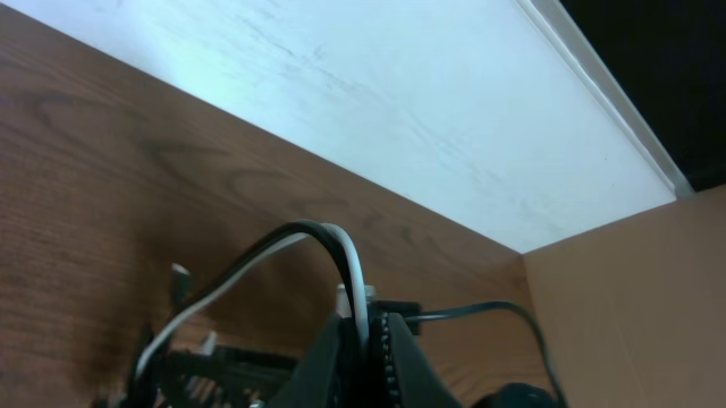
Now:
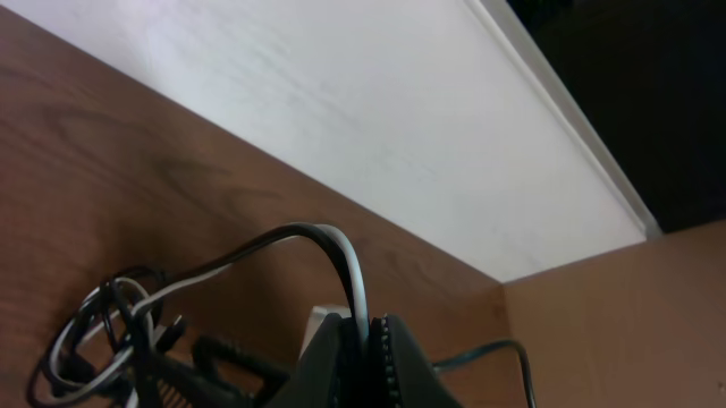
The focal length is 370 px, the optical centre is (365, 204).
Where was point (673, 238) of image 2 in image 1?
[705, 196]
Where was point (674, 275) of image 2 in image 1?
[708, 236]
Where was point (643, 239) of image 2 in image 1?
[673, 199]
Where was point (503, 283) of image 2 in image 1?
[522, 254]
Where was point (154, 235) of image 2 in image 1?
[152, 222]
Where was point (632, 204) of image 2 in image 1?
[660, 162]
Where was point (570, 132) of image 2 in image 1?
[591, 86]
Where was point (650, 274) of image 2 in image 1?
[681, 236]
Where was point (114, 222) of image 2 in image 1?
[107, 211]
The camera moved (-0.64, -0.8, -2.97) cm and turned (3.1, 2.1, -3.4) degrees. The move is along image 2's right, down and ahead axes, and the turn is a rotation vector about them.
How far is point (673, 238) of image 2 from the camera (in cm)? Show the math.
Match in image 1: (705, 196)
Lens distortion: small
Without the rotation = (705, 196) rotated by (-3.1, -2.1, 3.4) degrees = (681, 235)
Parallax in x = 681 - 673 = 8 px, too small to triangulate
Depth by eye ≈ 78.3 cm
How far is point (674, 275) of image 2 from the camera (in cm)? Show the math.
Match in image 1: (708, 236)
Lens distortion: small
Without the rotation = (708, 236) rotated by (-3.1, -2.1, 3.4) degrees = (683, 274)
Parallax in x = 683 - 674 = 9 px, too small to triangulate
Depth by eye ≈ 75.3 cm
